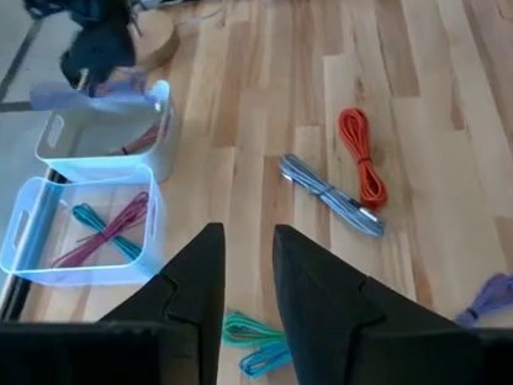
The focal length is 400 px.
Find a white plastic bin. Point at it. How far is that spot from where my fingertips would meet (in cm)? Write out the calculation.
Where the fingertips would meet: at (246, 247), depth: about 11.0 cm
White plastic bin: at (85, 131), depth: about 68.5 cm
Forward = object depth - fingertip depth = 68.5 - 11.0 = 57.5 cm
Right of the fingertips: about -22.3 cm
Down from the fingertips: about -9.8 cm
Total distance = sqrt(forward^2 + right^2 + down^2) = sqrt(57.5^2 + (-22.3)^2 + (-9.8)^2) = 62.4 cm
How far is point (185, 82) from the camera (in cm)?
70.2
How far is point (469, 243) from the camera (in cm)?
44.9
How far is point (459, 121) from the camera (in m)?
0.533
